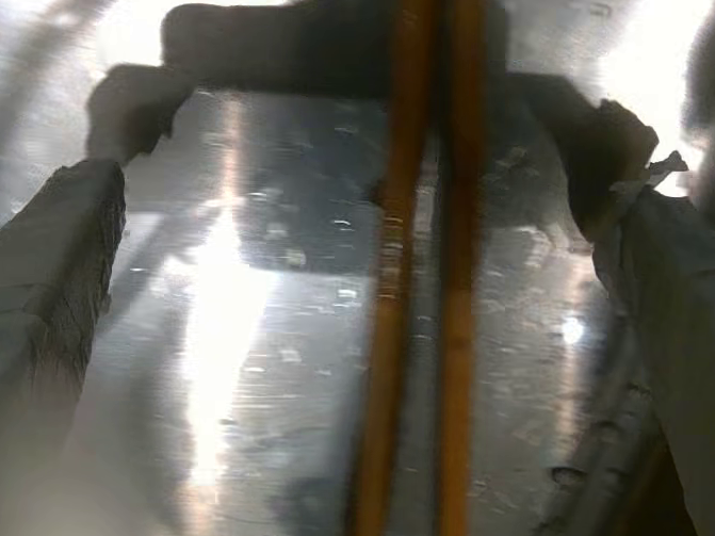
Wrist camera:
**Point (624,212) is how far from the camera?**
12.5 cm

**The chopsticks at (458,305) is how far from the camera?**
14.8 cm

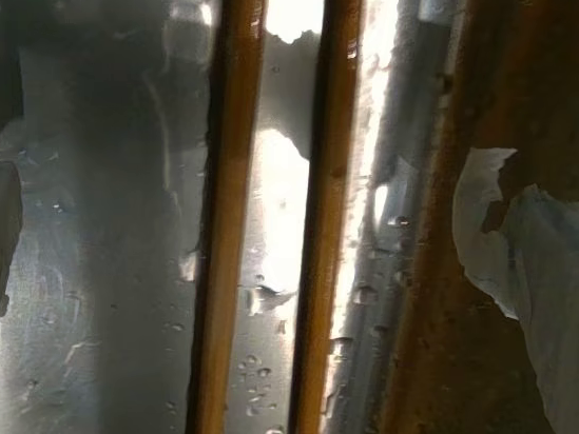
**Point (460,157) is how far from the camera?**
17.4 cm

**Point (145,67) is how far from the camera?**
14.2 cm

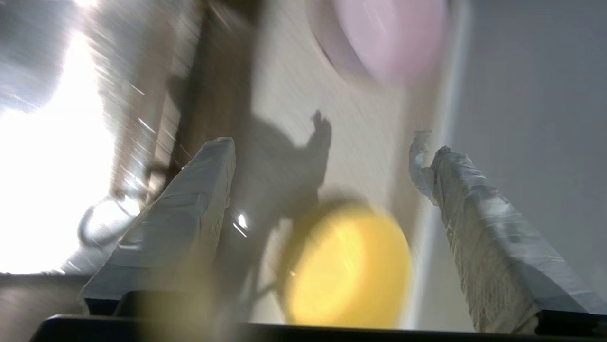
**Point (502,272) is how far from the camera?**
7.9 cm

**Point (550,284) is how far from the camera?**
7.0 cm

